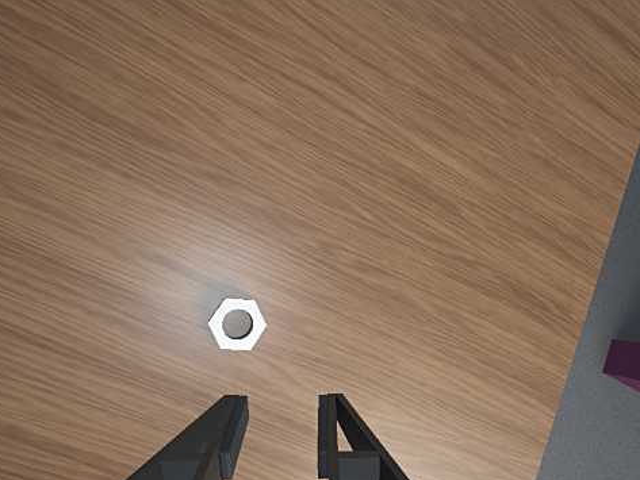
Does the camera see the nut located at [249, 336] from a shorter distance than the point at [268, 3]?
Yes
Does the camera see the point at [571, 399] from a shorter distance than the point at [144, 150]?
No
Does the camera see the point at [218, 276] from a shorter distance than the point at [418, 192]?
Yes
